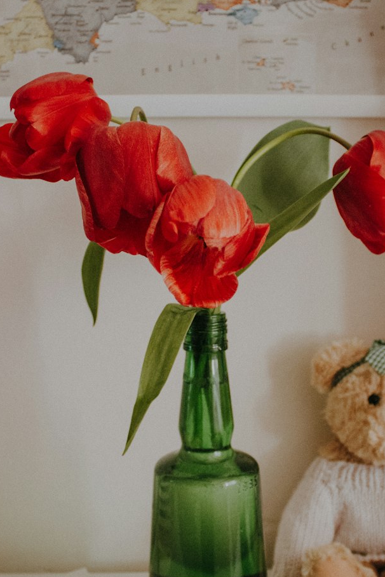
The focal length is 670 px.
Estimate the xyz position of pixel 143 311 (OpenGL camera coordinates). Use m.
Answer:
(-0.07, -0.03, -0.91)

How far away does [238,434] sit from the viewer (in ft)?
3.04

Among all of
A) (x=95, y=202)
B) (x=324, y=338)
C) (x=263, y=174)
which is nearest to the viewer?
(x=95, y=202)

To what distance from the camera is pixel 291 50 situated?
2.86 ft

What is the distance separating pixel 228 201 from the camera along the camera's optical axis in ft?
1.67

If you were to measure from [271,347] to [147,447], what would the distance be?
0.22 meters

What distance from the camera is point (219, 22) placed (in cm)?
87

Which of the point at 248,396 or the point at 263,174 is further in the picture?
the point at 248,396

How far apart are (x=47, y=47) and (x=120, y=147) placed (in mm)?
424

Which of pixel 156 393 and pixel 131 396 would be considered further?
pixel 131 396

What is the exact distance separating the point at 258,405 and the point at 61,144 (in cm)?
50

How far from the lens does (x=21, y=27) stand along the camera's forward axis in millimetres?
881

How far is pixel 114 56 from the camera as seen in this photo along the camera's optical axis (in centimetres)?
88

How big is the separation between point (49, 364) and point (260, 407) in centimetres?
30

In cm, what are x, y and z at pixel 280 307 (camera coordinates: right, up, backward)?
(12, -3, -92)

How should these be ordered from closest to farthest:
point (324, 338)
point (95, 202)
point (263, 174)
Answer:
point (95, 202), point (263, 174), point (324, 338)

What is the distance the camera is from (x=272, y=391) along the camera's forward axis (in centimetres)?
92

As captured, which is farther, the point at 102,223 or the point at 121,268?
the point at 121,268

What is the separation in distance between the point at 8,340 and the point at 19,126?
439 millimetres

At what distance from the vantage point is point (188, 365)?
665 millimetres

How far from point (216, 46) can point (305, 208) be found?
355 mm

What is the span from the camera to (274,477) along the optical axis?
931 millimetres

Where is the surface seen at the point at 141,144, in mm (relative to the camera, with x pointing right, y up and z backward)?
(-39, 111, -528)
